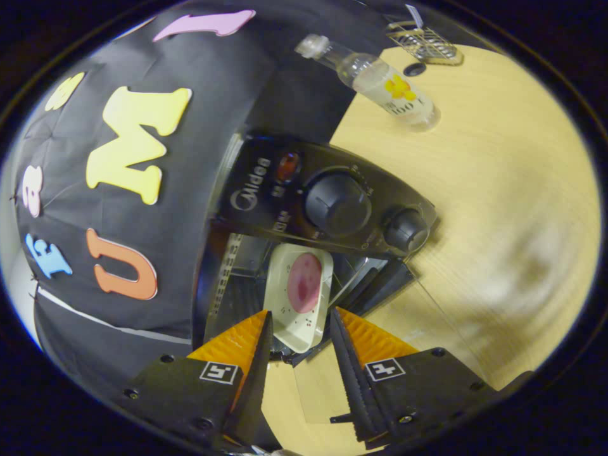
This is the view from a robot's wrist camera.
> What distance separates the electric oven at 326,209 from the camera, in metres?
Around 0.088 m.
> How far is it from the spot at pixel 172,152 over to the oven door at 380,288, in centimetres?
The distance is about 53.0 cm.
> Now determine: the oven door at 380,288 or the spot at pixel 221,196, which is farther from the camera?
The oven door at 380,288 is more distant.
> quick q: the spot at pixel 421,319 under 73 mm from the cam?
No.
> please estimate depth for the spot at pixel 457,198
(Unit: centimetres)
About 16.0 cm.
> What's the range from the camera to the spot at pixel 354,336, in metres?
Around 0.096 m.
